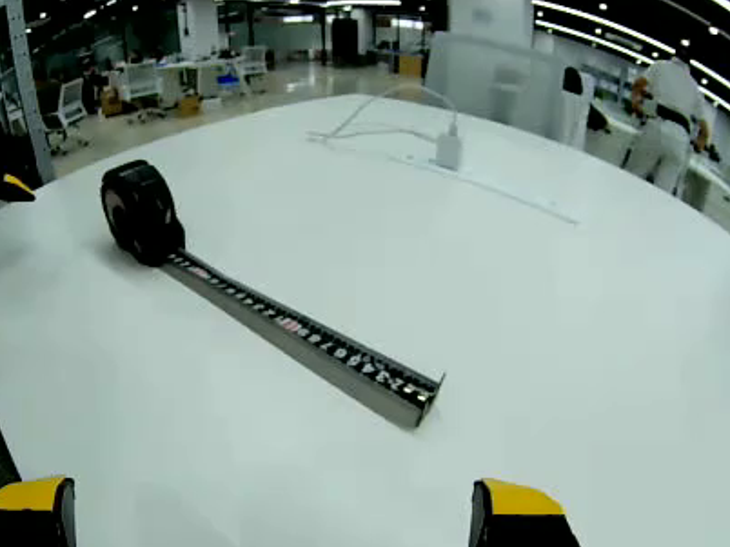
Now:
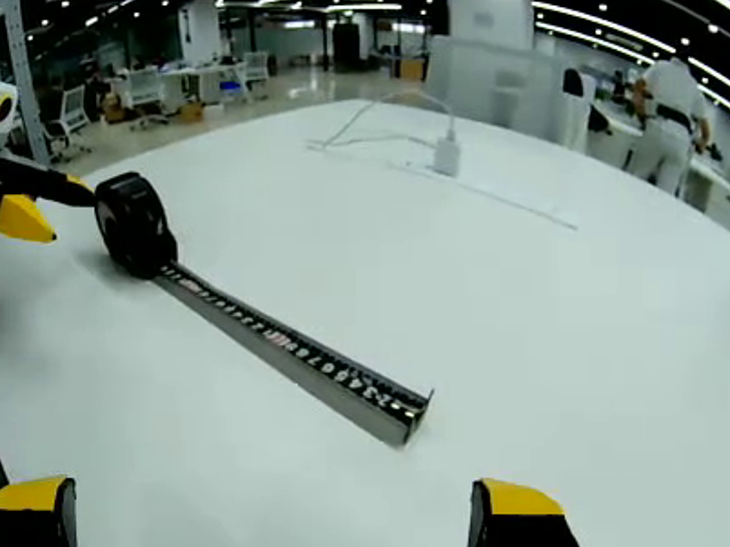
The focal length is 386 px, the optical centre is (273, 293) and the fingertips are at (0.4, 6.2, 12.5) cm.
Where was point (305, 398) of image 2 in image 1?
[317, 383]
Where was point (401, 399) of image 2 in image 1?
[413, 383]
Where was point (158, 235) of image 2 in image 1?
[167, 223]
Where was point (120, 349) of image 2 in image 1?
[125, 338]
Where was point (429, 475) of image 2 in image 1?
[437, 461]
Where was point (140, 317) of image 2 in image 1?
[148, 304]
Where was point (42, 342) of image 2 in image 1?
[48, 331]
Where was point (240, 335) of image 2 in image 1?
[251, 321]
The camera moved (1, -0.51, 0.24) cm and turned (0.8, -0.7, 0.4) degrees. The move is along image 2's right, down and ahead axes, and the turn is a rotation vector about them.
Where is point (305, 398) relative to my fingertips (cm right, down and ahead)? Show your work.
Same point in image 1: (317, 383)
Lens distortion: small
With the camera's turn undone = (317, 383) rotated by (-0.8, 0.7, -0.4) degrees = (323, 389)
Parallax in x = 323 - 305 = 18 px
Pixels from centre = 323 - 273 = 50 px
Depth = (focal length × move right - pixels from centre × move ahead) / parallax = (386 × 1 - 50 × 0.24) / 18 = (386 - 12) / 18 = 374 / 18 = 20.8 cm
Right of the camera ≈ 1.8 cm
Down from the camera ≈ 5.9 cm
From the fingertips = (right, down, depth) - fingertips = (1.8, 5.9, 20.8) - (0.4, 6.2, 12.5) = (1.4, -0.3, 8.3) cm
Would closing now pinch that exact spot? no
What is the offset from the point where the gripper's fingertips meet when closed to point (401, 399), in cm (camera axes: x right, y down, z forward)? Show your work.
Same point in image 1: (413, 383)
Lens distortion: small
With the camera's turn undone = (413, 383) rotated by (-0.8, 0.7, -0.4) degrees = (419, 388)
Parallax in x = 419 - 401 = 18 px
Pixels from centre = 419 - 273 = 146 px
Depth = (focal length × move right - pixels from centre × move ahead) / parallax = (386 × 1 - 146 × 0.24) / 18 = (386 - 35.04) / 18 = 350.96 / 18 = 19.5 cm
Right of the camera ≈ 6.9 cm
Down from the camera ≈ 5.8 cm
From the fingertips = (right, down, depth) - fingertips = (6.9, 5.8, 19.5) - (0.4, 6.2, 12.5) = (6.5, -0.4, 7.0) cm
Would closing now pinch that exact spot? no
